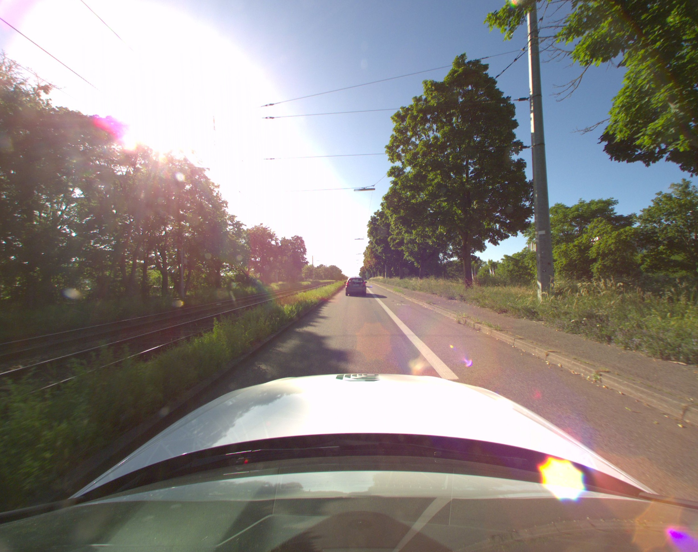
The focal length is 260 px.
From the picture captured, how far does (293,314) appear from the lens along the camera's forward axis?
855cm

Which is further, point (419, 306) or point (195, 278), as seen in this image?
point (195, 278)

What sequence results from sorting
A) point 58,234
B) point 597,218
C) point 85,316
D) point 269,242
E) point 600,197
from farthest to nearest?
point 269,242 > point 600,197 > point 597,218 > point 58,234 > point 85,316

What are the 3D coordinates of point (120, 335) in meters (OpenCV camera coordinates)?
(-6.60, 1.70, 7.38)

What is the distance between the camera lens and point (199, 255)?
2817 centimetres

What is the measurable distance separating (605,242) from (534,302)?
29.1 meters

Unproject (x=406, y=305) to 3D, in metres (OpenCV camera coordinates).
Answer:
(2.71, 1.58, 13.48)

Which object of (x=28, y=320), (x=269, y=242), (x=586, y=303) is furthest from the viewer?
(x=269, y=242)

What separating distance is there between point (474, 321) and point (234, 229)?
135 ft

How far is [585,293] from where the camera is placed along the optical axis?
7067 mm

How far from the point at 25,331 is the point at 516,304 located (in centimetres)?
1498

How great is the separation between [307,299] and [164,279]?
127 feet

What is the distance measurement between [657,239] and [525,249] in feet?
174

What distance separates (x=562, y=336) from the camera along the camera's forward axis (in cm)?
571

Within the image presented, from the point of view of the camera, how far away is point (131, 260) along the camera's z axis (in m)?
19.4

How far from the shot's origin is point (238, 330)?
500 centimetres

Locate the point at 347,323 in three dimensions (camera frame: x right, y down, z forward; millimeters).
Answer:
(-213, 1524, 8225)

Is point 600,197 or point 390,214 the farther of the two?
point 600,197

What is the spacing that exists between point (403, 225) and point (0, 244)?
1923 centimetres

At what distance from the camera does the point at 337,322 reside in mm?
8603

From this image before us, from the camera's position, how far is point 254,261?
49.1 meters

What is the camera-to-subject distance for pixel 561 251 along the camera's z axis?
33.3 m

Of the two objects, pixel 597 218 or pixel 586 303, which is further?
pixel 597 218
